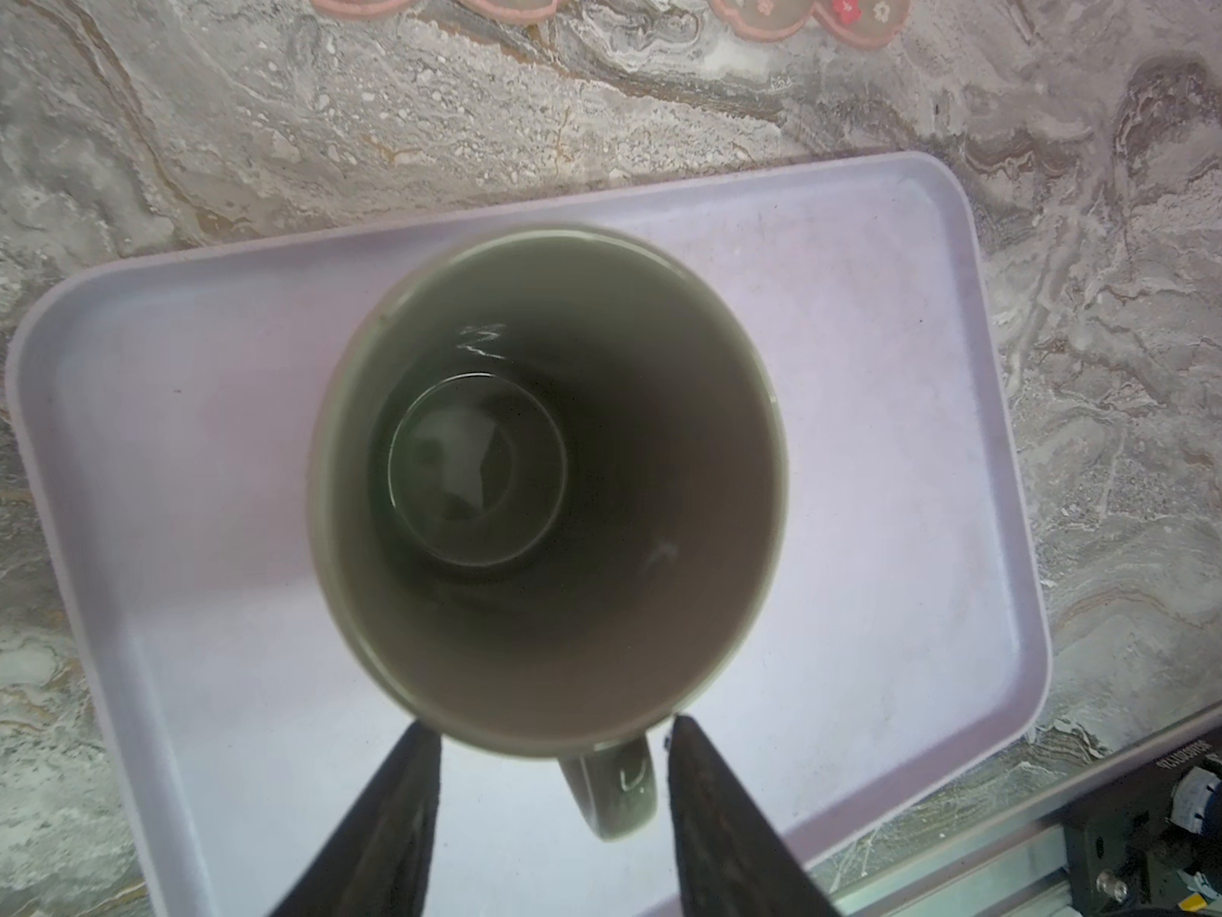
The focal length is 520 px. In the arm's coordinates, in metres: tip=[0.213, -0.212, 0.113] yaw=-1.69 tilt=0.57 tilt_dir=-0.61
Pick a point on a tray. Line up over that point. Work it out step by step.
Tray: at (884, 679)
Spot straight below the gripper: (469, 604)
Gap right in the image ≈ 0.196 m
Gap up in the image ≈ -0.048 m
Image right, in the arm's axes = (cos(yaw), sin(yaw)) = (cos(-1.69), sin(-1.69)) = (-0.119, -0.993)
Image up, in the arm's axes = (-sin(yaw), cos(yaw)) = (0.993, -0.119)
Move = gap right × image right + gap up × image up = 0.196 × (-0.119, -0.993) + (-0.048) × (0.993, -0.119) = (-0.071, -0.189) m
New position = tip + move = (0.213, -0.212) + (-0.071, -0.189) = (0.142, -0.401) m
Distance to move = √((-0.071)² + (-0.189)²) = 0.202 m
Lined up before moving (within 0.02 m)? 0.202 ≥ 0.02, so no
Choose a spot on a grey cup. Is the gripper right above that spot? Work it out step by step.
Grey cup: at (547, 447)
Spot straight below the gripper: (469, 604)
Gap right in the image ≈ 0.027 m
Gap up in the image ≈ 0.055 m
Image right, in the arm's axes = (cos(yaw), sin(yaw)) = (cos(-1.69), sin(-1.69)) = (-0.119, -0.993)
Image up, in the arm's axes = (-sin(yaw), cos(yaw)) = (0.993, -0.119)
Move = gap right × image right + gap up × image up = 0.027 × (-0.119, -0.993) + 0.055 × (0.993, -0.119) = (0.051, -0.033) m
New position = tip + move = (0.213, -0.212) + (0.051, -0.033) = (0.264, -0.245) m
Distance to move = √(0.051² + (-0.033)²) = 0.061 m
Lined up (within 0.02 m)? 0.061 ≥ 0.02, so no
